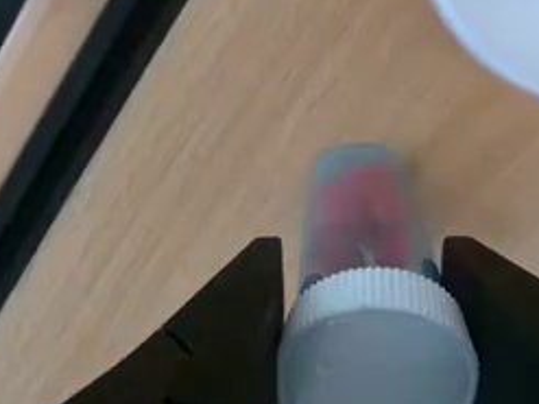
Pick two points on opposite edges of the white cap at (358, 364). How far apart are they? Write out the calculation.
Actual span: about 2.3 cm
Endpoints: (280, 364), (476, 364)
Apparent span = 476 - 280 = 196 px
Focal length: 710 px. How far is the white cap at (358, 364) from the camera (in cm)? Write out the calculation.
Distance = focal length * actual span / apparent span = 710 * 2.3 / 196 = 8.3 cm
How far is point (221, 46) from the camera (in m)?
0.144
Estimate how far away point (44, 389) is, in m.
0.166
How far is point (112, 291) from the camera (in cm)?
15.9
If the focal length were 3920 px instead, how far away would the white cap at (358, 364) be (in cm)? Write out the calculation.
Distance = focal length * actual span / apparent span = 3920 * 2.3 / 196 = 46.0 cm
